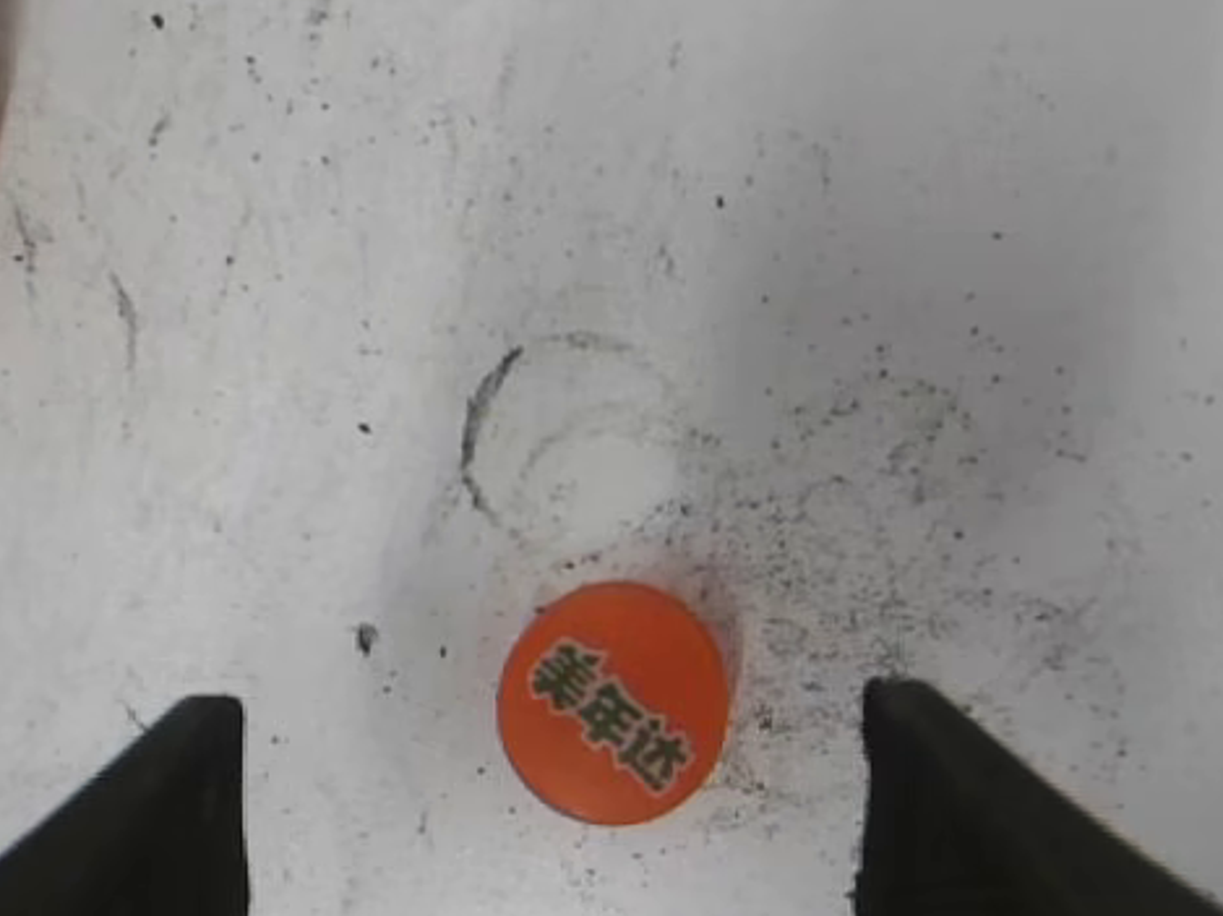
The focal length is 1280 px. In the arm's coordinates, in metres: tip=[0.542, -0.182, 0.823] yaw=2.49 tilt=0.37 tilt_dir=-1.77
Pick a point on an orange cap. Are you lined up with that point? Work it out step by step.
Orange cap: at (616, 685)
Going straight down, the gripper lands at: (598, 705)
Offset right in the picture ≈ 0.003 m
Offset up in the picture ≈ 0.003 m
Picture right, in the arm's axes = (cos(yaw), sin(yaw)) = (cos(2.49), sin(2.49)) = (-0.795, 0.606)
Picture up, in the arm's axes = (-sin(yaw), cos(yaw)) = (-0.606, -0.795)
Move = offset right · picture right + offset up · picture up = 0.003 · (-0.795, 0.606) + 0.003 · (-0.606, -0.795) = (-0.004, -0.001) m
Goal = tip + move = (0.542, -0.182) + (-0.004, -0.001) = (0.538, -0.183) m
Distance to move = √((-0.004)² + (-0.001)²) = 0.004 m
Lined up (within 0.02 m)? 0.004 < 0.02, so yes
